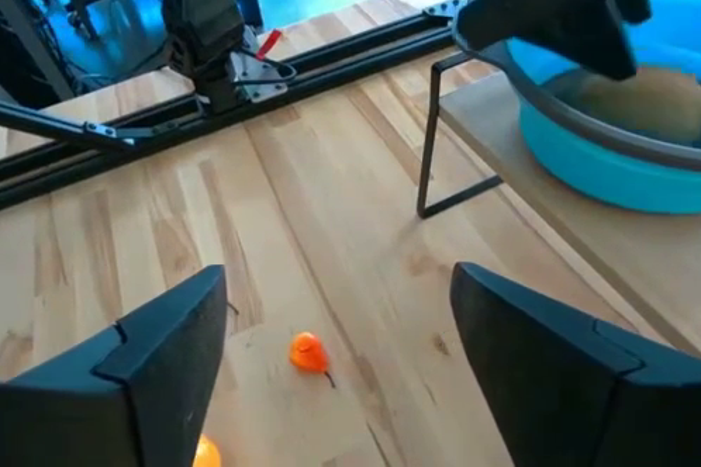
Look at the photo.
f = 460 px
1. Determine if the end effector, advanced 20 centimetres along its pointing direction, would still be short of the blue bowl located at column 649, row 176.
No
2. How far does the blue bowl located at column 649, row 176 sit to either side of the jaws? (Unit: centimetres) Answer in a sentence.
The side-to-side move that centers the gripper on the blue bowl located at column 649, row 176 is 16.1 centimetres right.
